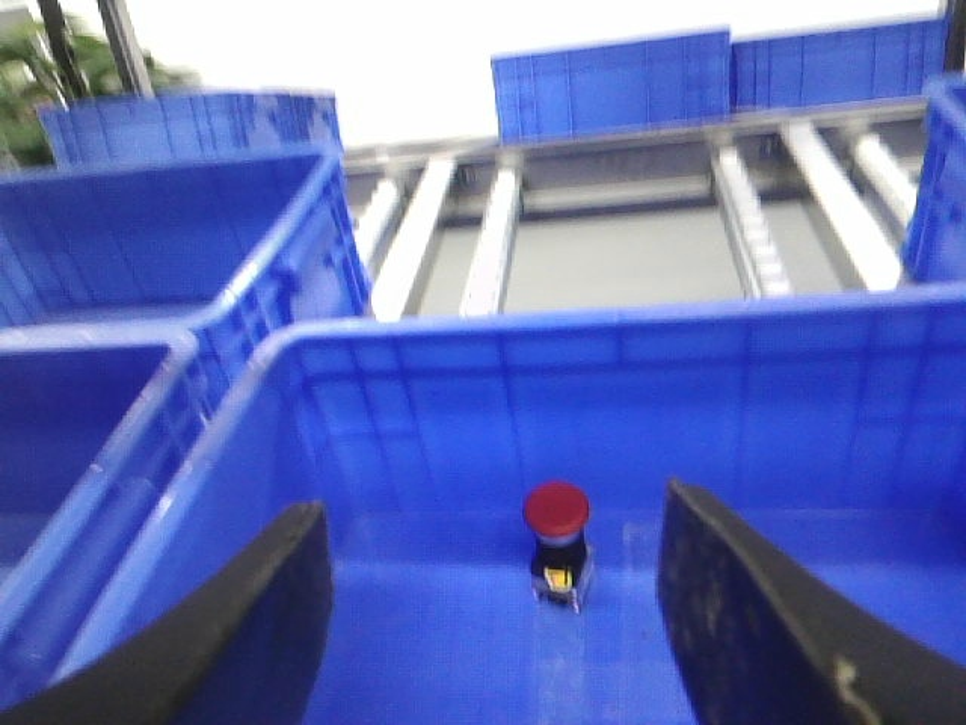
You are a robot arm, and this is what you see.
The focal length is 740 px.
**Question:** teleop check: sideways distance from claw to the red button?
**Answer:** Right by 42 mm

